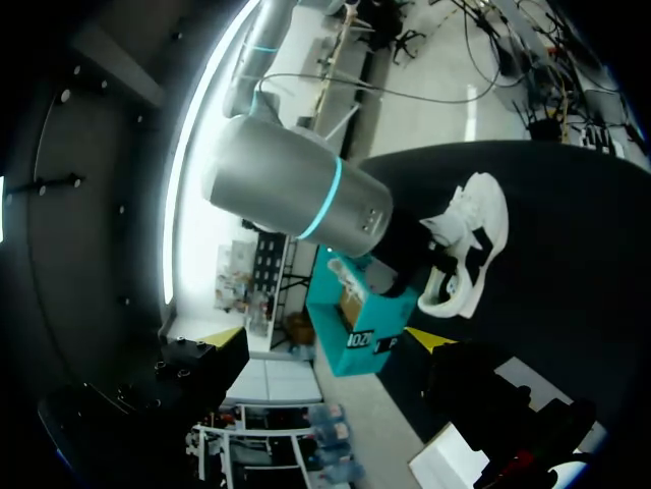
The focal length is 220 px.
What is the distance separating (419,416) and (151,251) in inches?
141.29

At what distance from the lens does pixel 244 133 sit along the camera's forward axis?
0.481 feet

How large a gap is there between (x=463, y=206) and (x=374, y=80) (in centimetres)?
349.4

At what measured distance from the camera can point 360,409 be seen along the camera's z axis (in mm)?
1765

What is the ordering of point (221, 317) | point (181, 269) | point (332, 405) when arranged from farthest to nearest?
point (221, 317)
point (181, 269)
point (332, 405)

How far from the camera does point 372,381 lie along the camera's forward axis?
1.733 meters

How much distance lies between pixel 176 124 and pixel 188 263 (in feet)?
7.171

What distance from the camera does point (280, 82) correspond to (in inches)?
97.81

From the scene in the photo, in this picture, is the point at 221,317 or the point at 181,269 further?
the point at 221,317

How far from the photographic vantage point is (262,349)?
3174 millimetres

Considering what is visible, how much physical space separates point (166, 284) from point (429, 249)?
3410 millimetres

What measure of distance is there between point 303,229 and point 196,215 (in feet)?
10.852

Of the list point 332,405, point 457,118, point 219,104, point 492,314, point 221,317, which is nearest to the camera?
point 492,314

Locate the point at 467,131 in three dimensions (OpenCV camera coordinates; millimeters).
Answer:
(1004, -848, 1118)

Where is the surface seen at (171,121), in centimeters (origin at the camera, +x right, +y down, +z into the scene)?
(-217.2, -180.2, 200.1)

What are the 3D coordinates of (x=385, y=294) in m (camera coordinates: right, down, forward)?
(0.080, 0.061, 0.286)

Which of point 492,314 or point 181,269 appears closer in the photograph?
point 492,314

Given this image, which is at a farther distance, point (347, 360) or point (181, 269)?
point (181, 269)

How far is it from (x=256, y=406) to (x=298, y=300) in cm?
197.1

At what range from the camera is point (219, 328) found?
130.38 inches

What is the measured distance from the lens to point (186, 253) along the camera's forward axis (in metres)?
2.951

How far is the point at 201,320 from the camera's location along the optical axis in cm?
334.4

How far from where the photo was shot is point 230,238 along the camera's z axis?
306.6cm
